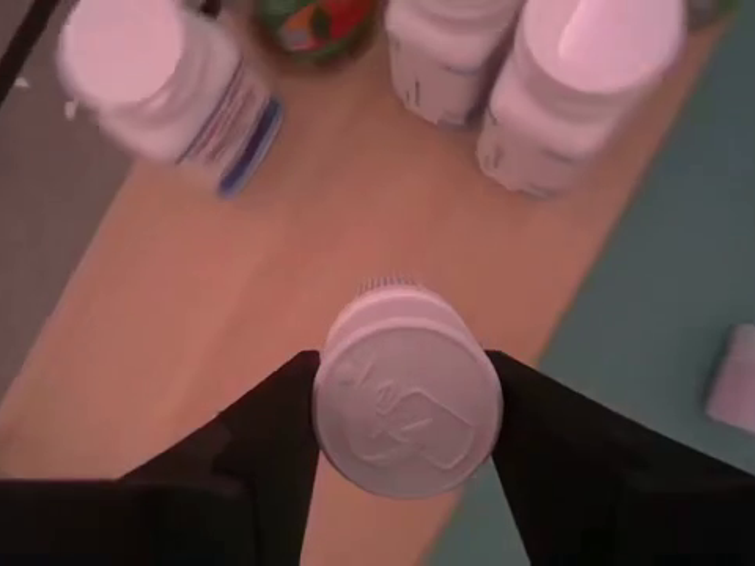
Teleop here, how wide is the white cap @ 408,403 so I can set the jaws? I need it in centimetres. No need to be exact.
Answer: 3 cm
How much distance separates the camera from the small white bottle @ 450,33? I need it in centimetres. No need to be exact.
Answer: 15 cm
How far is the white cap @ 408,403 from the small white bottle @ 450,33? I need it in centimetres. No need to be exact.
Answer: 12 cm
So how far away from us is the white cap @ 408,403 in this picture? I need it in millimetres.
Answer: 88 mm
